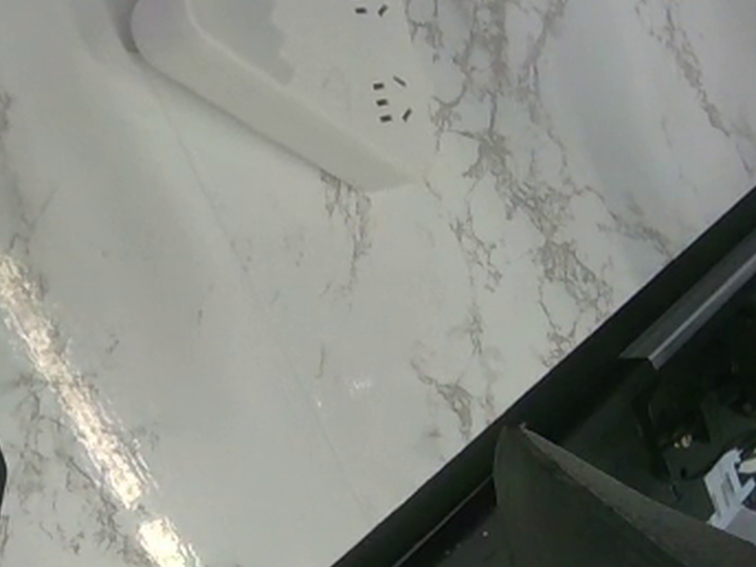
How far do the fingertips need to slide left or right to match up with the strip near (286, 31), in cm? right: 1.3 cm
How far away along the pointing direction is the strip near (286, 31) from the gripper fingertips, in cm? around 19.4 cm
